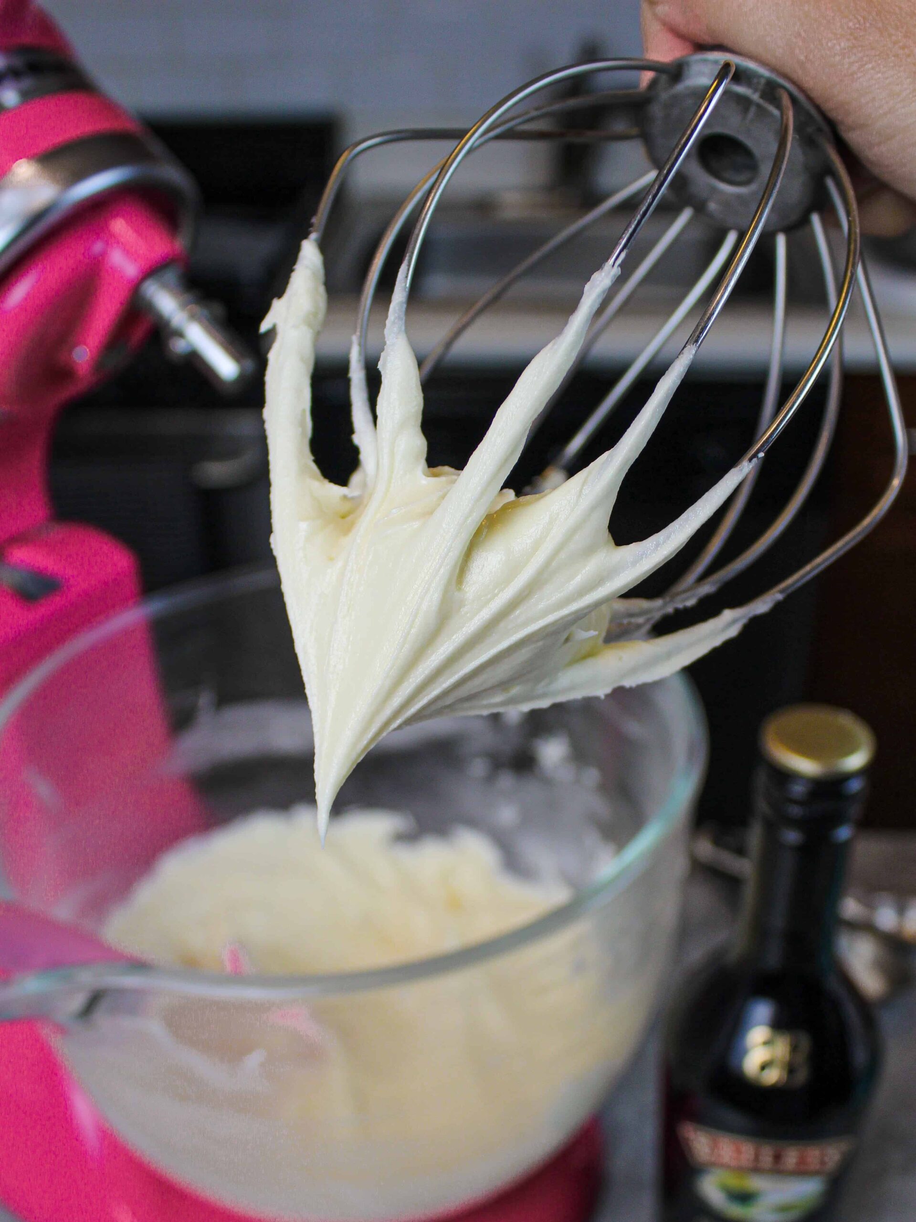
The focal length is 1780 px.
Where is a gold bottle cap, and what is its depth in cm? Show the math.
Position in the image: (817, 741)
Endpoints: (760, 734), (873, 747)
Size in pixels = √((873 - 760)² + (747 - 734)²) = 114 px
Real size ≈ 3.1 cm
Distance = focal length × real size / size in pixels = 1780 × 3.1 / 114 = 48.4 cm
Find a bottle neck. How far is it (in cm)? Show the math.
Position in the image: (796, 870)
Endpoints: (779, 968), (811, 782)
Size in pixels = √((811 - 779)² + (968 - 782)²) = 189 px
Real size ≈ 5.4 cm
Distance = focal length × real size / size in pixels = 1780 × 5.4 / 189 = 50.9 cm
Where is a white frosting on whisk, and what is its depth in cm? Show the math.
Position in the image: (455, 548)
Endpoints: (269, 416), (650, 679)
Size in pixels = √((650 - 269)² + (679 - 416)²) = 463 px
Real size ≈ 10.1 cm
Distance = focal length × real size / size in pixels = 1780 × 10.1 / 463 = 38.8 cm
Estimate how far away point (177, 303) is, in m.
0.51
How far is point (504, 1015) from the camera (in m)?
0.48
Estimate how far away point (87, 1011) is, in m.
0.46
